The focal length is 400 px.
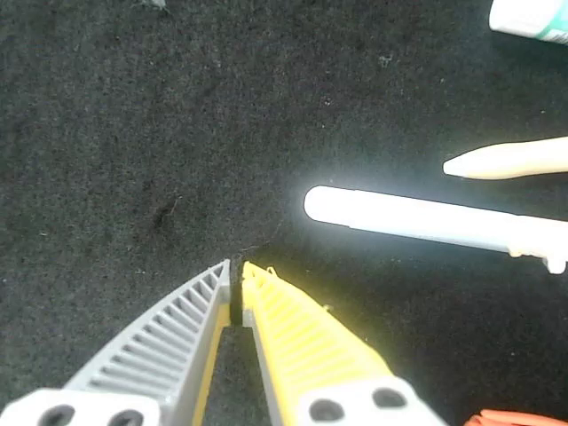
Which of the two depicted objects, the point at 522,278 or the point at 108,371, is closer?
the point at 108,371

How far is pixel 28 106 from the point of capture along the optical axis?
0.502 feet

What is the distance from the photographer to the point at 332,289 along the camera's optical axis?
14.2cm

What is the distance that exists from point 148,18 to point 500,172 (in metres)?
0.138

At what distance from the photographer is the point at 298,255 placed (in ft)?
0.473

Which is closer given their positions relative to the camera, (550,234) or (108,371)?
(108,371)

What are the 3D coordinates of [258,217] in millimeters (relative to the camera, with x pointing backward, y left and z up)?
(-142, 6, -4)

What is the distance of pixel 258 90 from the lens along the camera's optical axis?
0.146 metres

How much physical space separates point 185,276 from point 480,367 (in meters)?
0.106

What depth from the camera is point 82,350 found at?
148 mm

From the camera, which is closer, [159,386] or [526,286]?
[159,386]

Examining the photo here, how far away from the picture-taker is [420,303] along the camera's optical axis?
140 mm

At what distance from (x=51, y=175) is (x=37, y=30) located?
5.7 centimetres

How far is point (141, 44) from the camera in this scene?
15.3 cm

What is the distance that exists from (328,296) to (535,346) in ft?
0.232

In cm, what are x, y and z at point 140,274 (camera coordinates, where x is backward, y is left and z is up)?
(-14.7, 4.9, -2.4)

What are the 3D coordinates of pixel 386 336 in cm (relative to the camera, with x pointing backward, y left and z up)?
(-14.0, -3.9, -4.5)

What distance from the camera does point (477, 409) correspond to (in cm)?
13.6

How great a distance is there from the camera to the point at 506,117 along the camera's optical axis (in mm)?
137

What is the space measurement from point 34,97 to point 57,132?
0.055 feet
